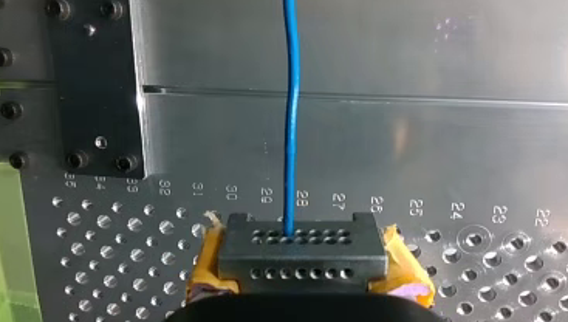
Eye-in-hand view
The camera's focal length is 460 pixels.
[INFO] camera depth of point <110, 200>: 28 cm.
[INFO] point <465, 84> z distance from camera: 22 cm.
[INFO] spatial distance point <465, 84> to point <191, 39>: 14 cm.
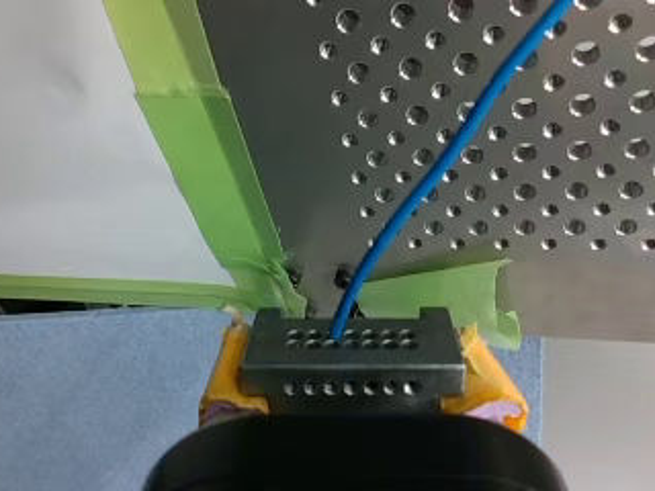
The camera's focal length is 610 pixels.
[INFO] camera depth of point <19, 242>: 39 cm.
[INFO] point <574, 232> z distance from camera: 27 cm.
[INFO] spatial distance point <410, 119> to point <252, 125>: 7 cm.
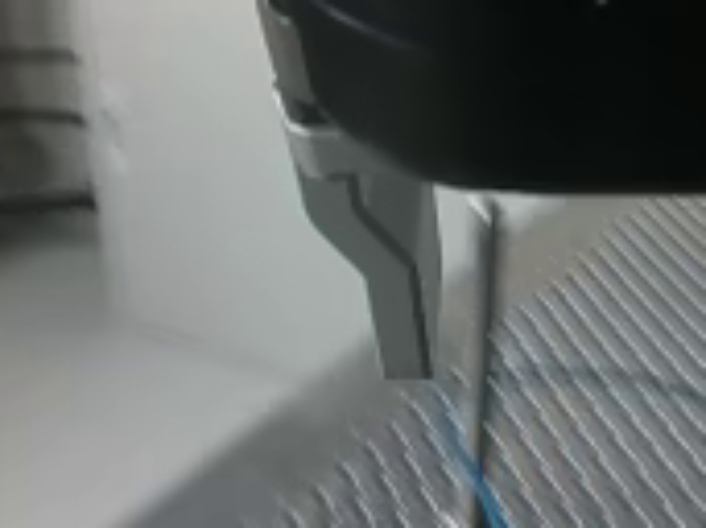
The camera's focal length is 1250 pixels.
[INFO] camera depth of point <687, 113>: 9 cm.
[INFO] point <307, 245> z distance from camera: 179 cm.
[INFO] spatial distance point <278, 134> to point <39, 76>: 65 cm.
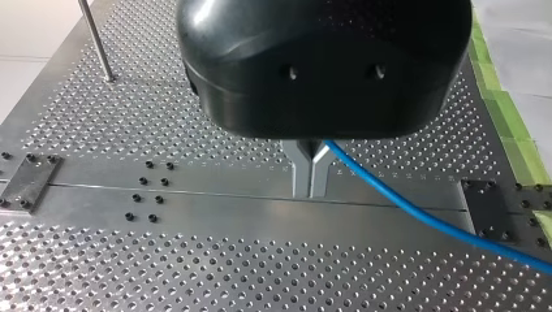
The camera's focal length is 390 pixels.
[INFO] camera depth of point <296, 278>: 47 cm.
[INFO] point <207, 148> z distance from camera: 60 cm.
[INFO] spatial distance point <167, 220> to point <207, 148>: 13 cm.
